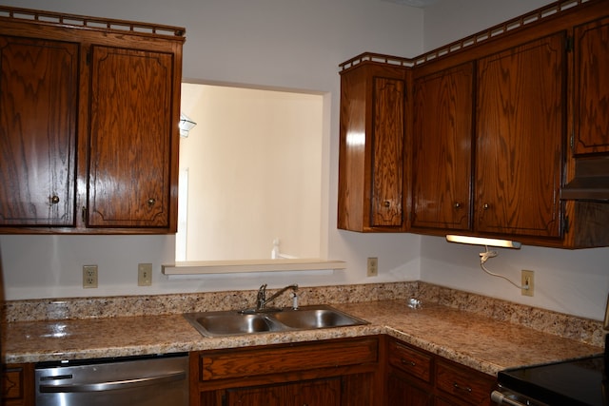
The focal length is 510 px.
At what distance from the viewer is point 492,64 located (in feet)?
7.89

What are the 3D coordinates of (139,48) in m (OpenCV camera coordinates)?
(-0.76, -0.71, 2.37)

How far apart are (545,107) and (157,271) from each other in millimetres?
2027

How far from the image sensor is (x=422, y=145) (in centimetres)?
287

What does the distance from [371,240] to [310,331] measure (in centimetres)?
104

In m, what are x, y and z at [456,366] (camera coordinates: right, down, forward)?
(0.63, 0.68, 2.15)

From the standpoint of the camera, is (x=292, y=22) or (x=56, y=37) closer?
(x=56, y=37)

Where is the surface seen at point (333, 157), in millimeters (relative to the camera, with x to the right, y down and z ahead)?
(181, -284, 3203)

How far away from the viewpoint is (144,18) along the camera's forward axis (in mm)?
2723

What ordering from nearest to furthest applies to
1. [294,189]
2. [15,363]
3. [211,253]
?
[15,363] < [294,189] < [211,253]

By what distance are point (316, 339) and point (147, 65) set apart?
1499 mm

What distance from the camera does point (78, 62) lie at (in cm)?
228

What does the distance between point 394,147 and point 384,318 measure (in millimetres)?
953

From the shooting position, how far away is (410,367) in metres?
2.42

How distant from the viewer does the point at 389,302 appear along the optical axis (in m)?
3.20

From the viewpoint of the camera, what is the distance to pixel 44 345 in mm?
2068

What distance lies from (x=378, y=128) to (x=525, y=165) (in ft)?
3.01

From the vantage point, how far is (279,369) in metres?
2.35

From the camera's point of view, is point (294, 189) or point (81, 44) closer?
point (81, 44)

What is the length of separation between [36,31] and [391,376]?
2281mm

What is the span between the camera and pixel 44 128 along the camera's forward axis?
2230mm

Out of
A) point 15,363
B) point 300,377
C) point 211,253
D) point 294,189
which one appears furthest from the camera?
point 211,253
